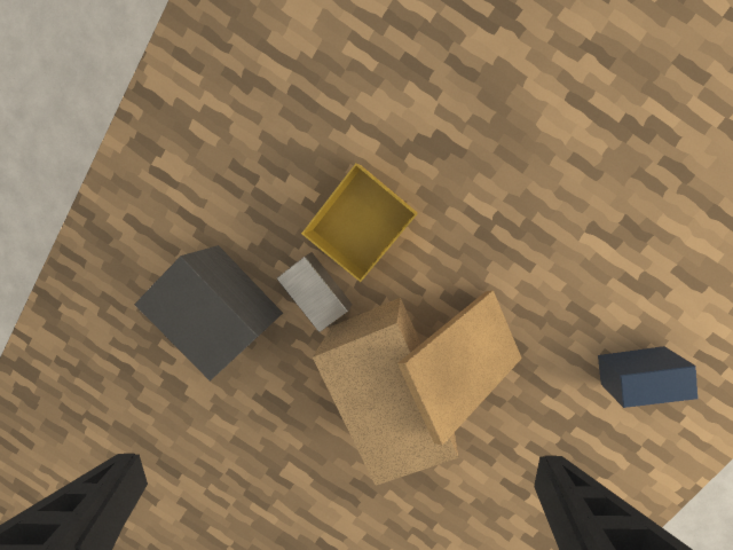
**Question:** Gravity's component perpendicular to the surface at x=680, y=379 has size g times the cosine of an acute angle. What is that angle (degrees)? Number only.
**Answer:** 0

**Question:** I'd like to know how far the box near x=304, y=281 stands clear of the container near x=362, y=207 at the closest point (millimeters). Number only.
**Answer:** 18

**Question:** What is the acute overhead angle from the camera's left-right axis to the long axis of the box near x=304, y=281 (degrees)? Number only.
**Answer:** 52

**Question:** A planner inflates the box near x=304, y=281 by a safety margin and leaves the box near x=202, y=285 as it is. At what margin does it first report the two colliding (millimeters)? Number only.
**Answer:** 30

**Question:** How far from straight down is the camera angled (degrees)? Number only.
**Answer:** 13

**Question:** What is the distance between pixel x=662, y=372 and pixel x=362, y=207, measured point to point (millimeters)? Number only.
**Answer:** 315

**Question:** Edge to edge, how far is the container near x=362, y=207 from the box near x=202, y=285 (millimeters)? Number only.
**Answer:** 86

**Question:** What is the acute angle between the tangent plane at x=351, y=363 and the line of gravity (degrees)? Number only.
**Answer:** 90

